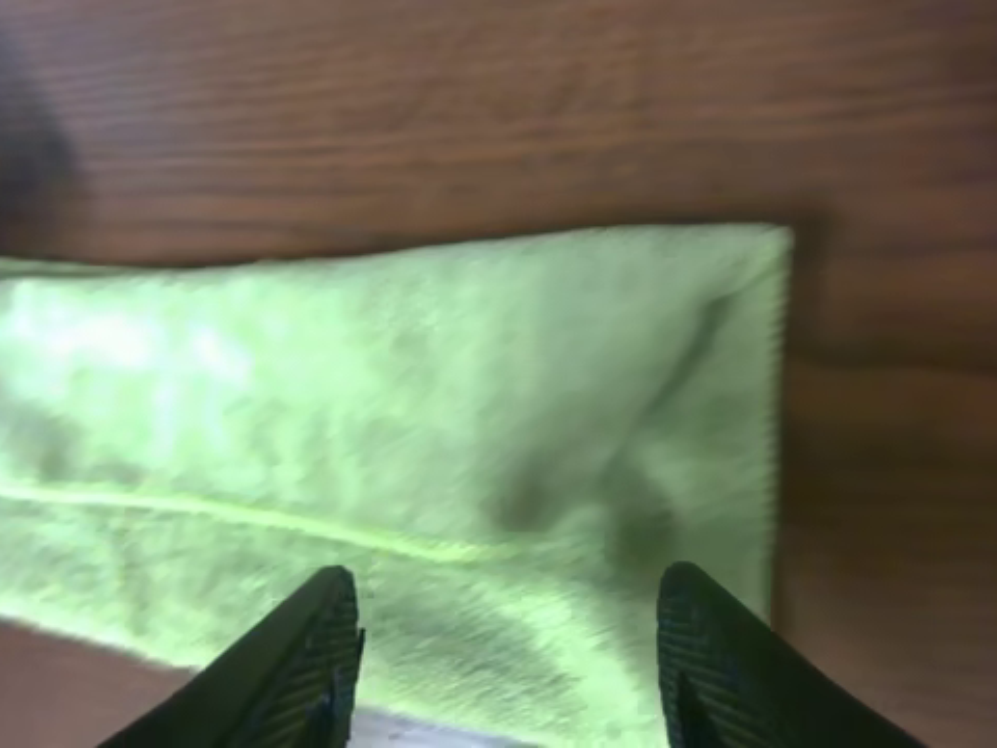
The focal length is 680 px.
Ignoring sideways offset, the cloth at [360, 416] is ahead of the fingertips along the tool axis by 7.7cm.
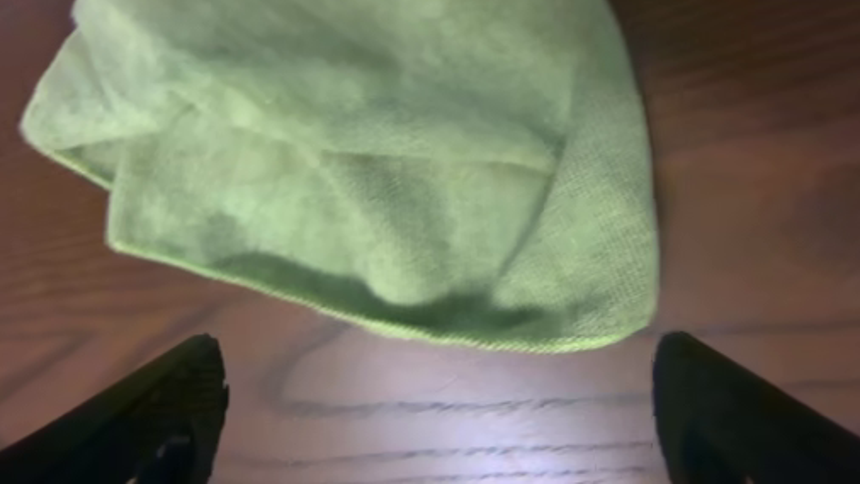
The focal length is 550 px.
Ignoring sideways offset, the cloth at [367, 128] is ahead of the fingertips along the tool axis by 12.2cm.
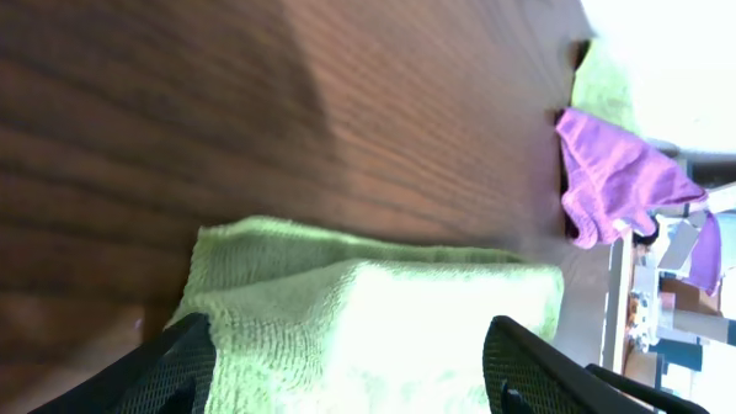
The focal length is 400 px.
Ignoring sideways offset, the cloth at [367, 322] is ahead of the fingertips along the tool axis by 4.4cm.
